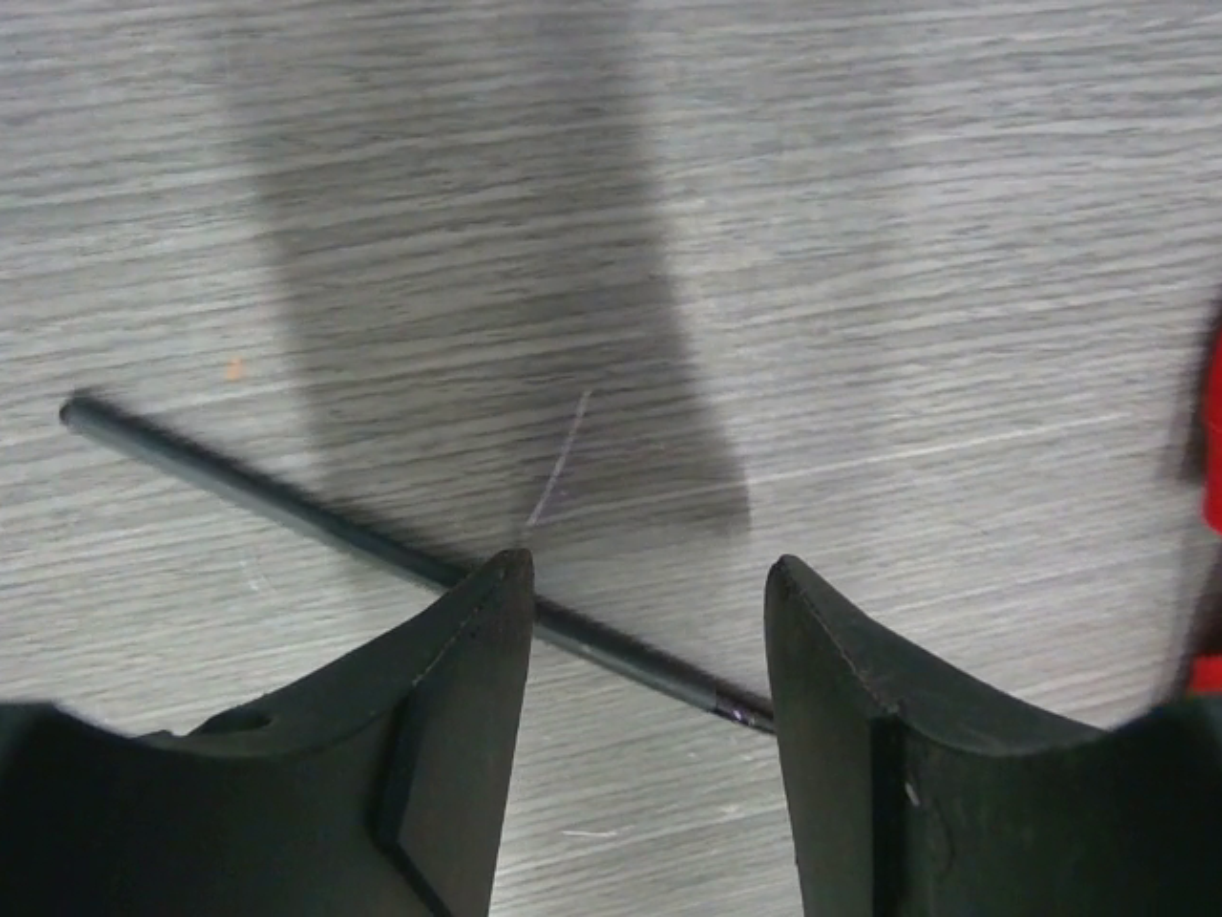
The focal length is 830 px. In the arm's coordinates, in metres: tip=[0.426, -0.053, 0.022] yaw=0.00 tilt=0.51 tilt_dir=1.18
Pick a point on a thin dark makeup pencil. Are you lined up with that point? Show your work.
Thin dark makeup pencil: at (88, 415)
Going straight down, the gripper lands at: (634, 545)
Error right in the image ≈ -0.085 m
Error up in the image ≈ 0.033 m
Image right, in the arm's axes = (cos(yaw), sin(yaw)) = (cos(0.00), sin(0.00)) = (1.000, 0.000)
Image up, in the arm's axes = (-sin(yaw), cos(yaw)) = (0.000, 1.000)
Move = error right × image right + error up × image up = -0.085 × (1.000, 0.000) + 0.033 × (0.000, 1.000) = (-0.085, 0.033) m
Target = tip + move = (0.426, -0.053) + (-0.085, 0.033) = (0.341, -0.020) m
Distance to move = √((-0.085)² + 0.033²) = 0.091 m
Lined up (within 0.02 m)? 0.091 ≥ 0.02, so no
